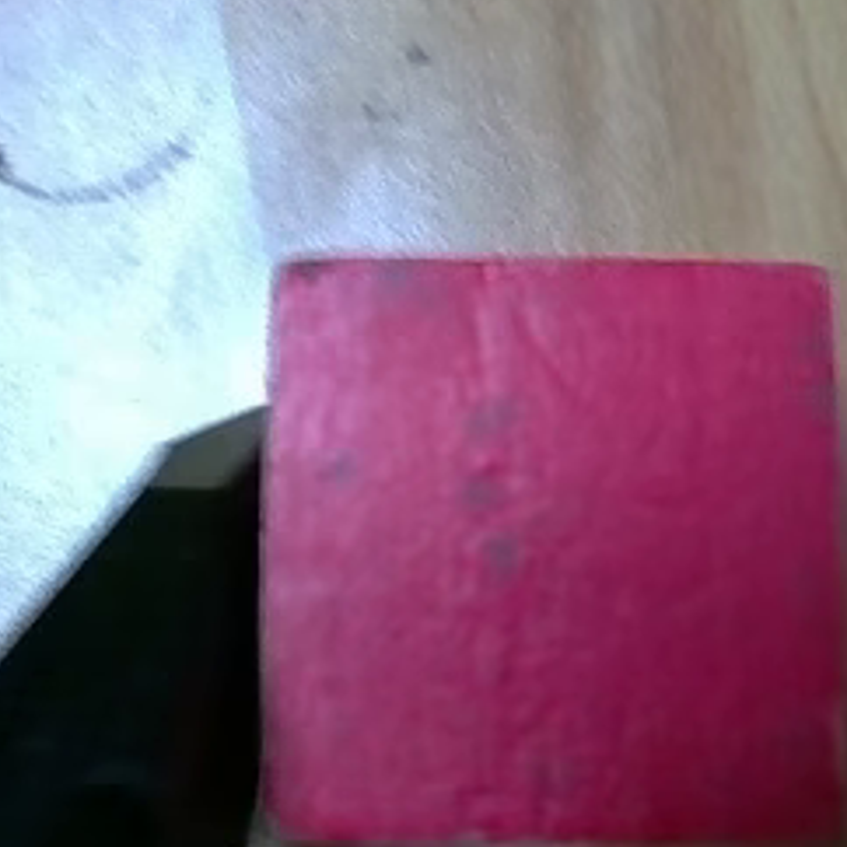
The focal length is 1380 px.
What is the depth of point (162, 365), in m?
0.135
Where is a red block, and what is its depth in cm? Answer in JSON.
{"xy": [554, 551], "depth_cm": 9.6}
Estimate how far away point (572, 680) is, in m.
0.094
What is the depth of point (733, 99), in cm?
14.0
